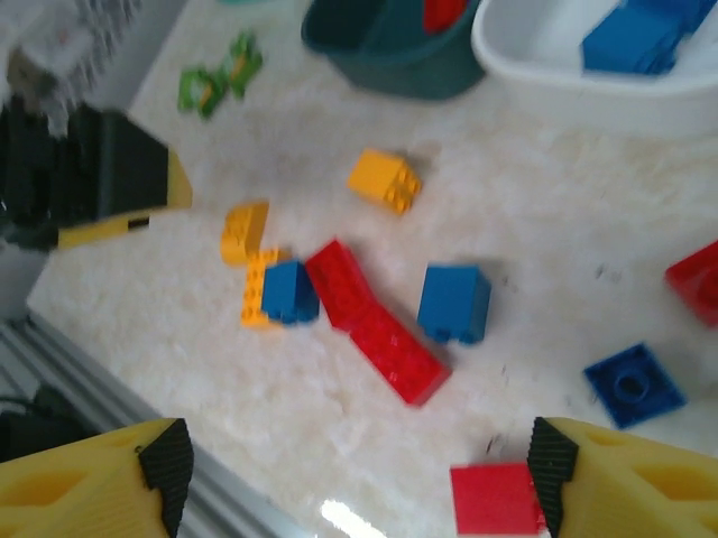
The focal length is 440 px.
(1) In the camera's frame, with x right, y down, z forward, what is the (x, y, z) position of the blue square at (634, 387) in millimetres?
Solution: (129, 53, 206)
